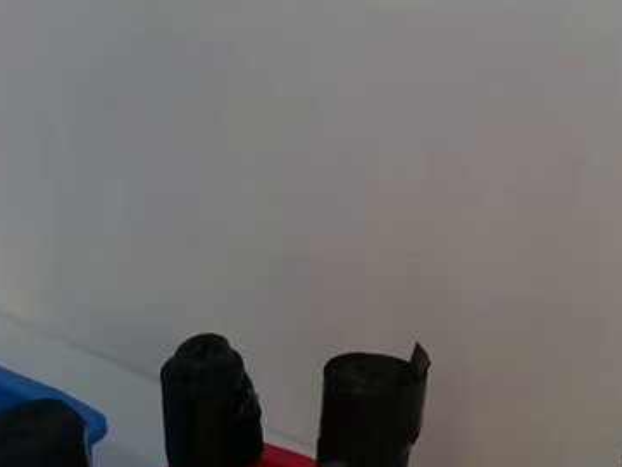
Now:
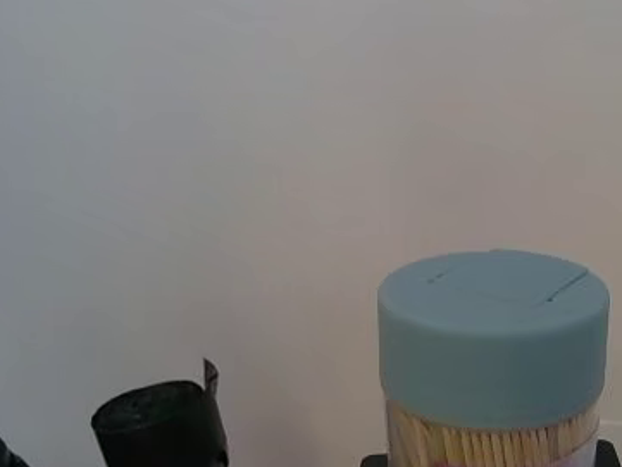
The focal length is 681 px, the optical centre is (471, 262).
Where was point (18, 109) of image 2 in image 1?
[322, 70]
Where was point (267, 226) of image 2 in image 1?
[500, 239]
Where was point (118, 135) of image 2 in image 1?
[398, 118]
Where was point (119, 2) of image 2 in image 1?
[447, 6]
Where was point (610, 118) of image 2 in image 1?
out of view
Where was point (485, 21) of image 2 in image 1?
out of view
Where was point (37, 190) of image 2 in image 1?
[310, 142]
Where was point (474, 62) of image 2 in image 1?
out of view
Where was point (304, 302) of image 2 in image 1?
[506, 317]
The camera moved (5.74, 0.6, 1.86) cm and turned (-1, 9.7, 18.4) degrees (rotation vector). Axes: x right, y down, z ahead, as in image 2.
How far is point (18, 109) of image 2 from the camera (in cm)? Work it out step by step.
In image 1: (322, 70)
Lens distortion: too large to triangulate
Estimated depth: about 36.6 cm
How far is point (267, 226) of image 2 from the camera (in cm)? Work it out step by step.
In image 1: (500, 239)
Lens distortion: small
Corrected for the turn = (500, 239) rotated by (1, -9.7, -18.4) degrees = (375, 237)
Shift in x = 375 - 267 = 108 px
Pixels from centre = 375 - 471 = -96 px
Depth = (focal length * move right - pixels from centre * move ahead) / shift = (681 * 5.74 - (-96) * 1.86) / 108 = (3908.94 - (-178.56)) / 108 = 4087.5 / 108 = 37.8 cm
